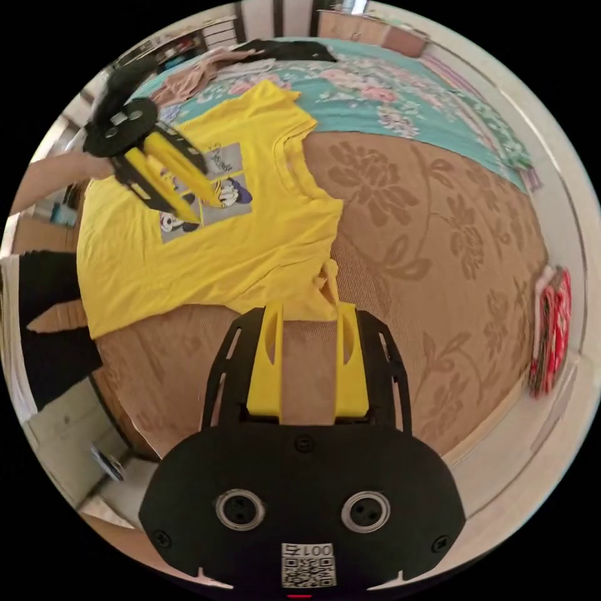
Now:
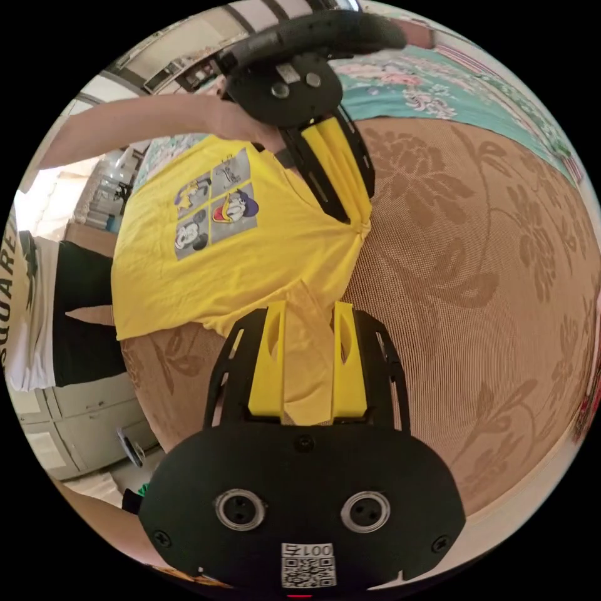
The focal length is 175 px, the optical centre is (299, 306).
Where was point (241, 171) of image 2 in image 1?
[233, 161]
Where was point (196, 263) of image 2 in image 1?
[186, 245]
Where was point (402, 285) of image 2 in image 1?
[364, 266]
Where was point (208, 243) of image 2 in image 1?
[200, 226]
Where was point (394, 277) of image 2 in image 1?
[358, 260]
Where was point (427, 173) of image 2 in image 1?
[385, 185]
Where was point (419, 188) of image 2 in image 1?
[379, 197]
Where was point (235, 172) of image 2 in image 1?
[225, 161]
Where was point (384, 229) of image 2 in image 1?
[351, 226]
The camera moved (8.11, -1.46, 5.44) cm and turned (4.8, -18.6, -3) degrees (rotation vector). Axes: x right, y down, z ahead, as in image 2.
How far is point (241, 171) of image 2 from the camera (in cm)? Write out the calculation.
In image 1: (233, 161)
Lens distortion: too large to triangulate
Depth: about 24.3 cm
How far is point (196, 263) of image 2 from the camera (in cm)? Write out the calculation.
In image 1: (186, 245)
Lens distortion: too large to triangulate
Depth: about 26.4 cm
